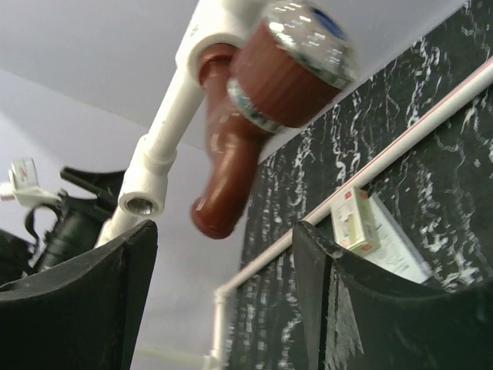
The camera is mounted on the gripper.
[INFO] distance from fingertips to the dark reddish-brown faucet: 0.070m
